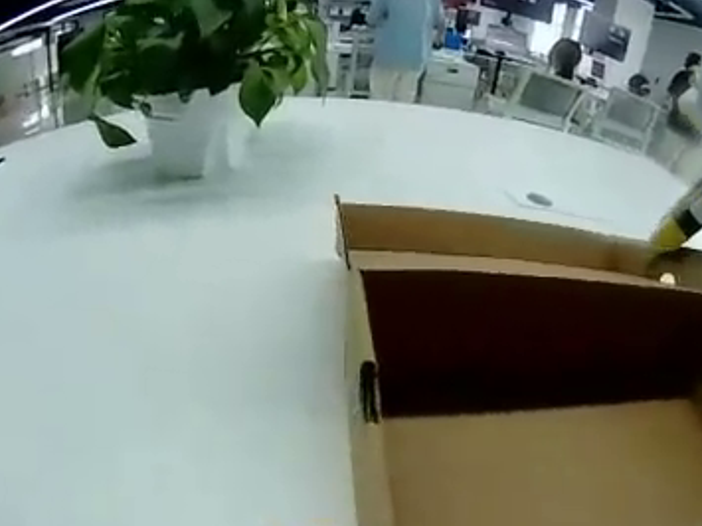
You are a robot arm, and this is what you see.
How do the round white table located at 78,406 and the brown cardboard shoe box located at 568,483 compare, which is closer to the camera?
the brown cardboard shoe box

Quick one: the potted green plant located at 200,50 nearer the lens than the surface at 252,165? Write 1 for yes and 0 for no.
1

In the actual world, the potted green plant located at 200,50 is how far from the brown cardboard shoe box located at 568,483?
20.3 inches

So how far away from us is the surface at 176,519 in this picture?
6.9 inches

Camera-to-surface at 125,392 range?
9.6 inches

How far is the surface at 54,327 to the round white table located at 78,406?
4.1 inches

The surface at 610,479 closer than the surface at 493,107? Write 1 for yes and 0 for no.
1

